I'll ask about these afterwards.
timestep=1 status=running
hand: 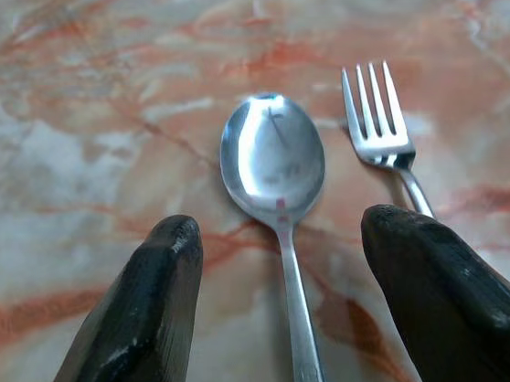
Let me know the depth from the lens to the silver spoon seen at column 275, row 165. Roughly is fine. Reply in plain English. The depth is 14 centimeters.
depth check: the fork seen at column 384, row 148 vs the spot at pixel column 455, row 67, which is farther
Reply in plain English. The spot at pixel column 455, row 67 is the farther one.
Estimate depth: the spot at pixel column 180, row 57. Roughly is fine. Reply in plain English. The camera is 22 centimeters from the spot at pixel column 180, row 57.
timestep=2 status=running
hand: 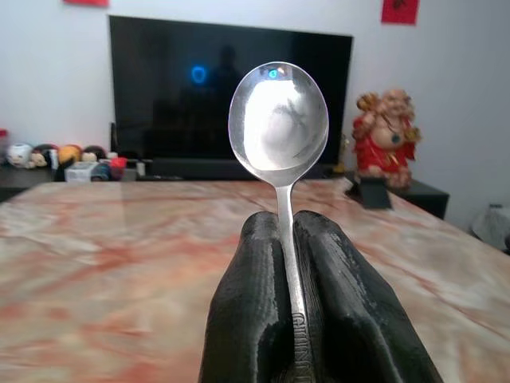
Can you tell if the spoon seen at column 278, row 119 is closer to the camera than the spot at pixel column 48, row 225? yes
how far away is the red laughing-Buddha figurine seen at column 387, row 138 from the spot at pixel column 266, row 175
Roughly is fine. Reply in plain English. Looks like 151 centimeters.
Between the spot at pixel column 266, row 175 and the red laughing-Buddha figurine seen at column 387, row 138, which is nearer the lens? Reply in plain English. The spot at pixel column 266, row 175, I think.
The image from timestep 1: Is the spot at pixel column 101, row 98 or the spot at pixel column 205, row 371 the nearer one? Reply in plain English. That would be the spot at pixel column 205, row 371.
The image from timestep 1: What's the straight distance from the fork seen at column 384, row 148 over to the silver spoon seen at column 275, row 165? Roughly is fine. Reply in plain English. approx 5 centimeters
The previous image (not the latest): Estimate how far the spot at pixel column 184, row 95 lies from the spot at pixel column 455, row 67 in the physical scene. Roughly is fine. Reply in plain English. I get 14 centimeters.
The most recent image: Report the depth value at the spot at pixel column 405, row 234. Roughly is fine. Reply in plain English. It's roughly 57 centimeters from the lens.
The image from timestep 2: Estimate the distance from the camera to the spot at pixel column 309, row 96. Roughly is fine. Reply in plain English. It's 13 centimeters away.
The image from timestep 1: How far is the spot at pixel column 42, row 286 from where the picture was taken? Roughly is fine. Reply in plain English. The camera is 13 centimeters from the spot at pixel column 42, row 286.
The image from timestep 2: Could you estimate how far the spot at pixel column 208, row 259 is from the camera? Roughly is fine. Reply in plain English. Around 45 centimeters.
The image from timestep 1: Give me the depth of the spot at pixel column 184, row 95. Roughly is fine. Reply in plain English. The spot at pixel column 184, row 95 sits about 20 centimeters away.
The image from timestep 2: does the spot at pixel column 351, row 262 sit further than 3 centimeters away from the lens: yes
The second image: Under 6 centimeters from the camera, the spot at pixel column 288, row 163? no
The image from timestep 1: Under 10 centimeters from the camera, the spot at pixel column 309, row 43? no
